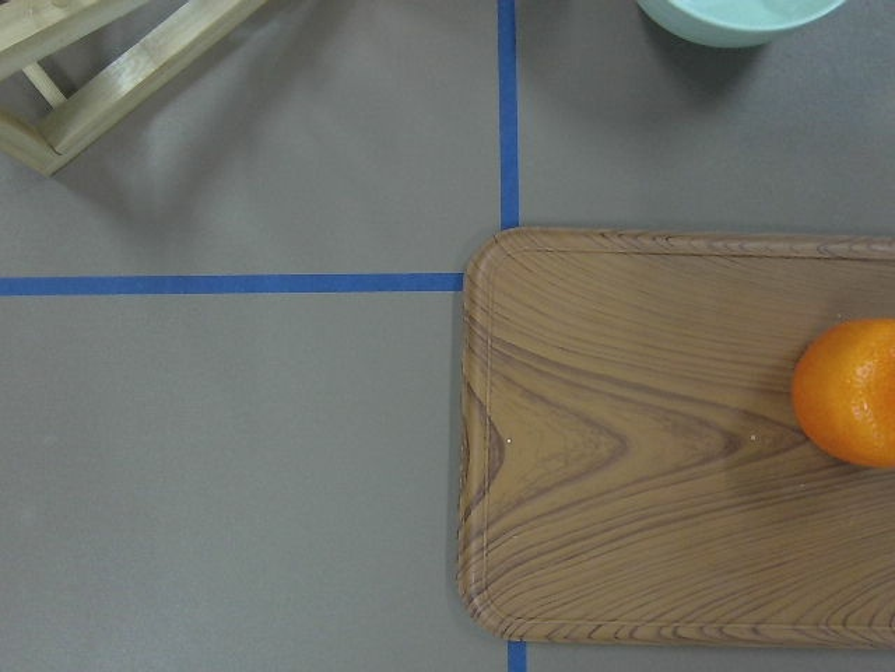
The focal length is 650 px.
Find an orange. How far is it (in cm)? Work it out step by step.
Pixel: (849, 394)
Opposite edges: (842, 322), (842, 461)
Size in pixels = 461 − 322 = 139 px
Physical size ≈ 6.7 cm
Depth = focal length × physical size / size in pixels = 650 × 6.7 / 139 = 31.3 cm
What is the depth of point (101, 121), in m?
0.350
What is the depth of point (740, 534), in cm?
33.8
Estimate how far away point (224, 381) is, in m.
0.353
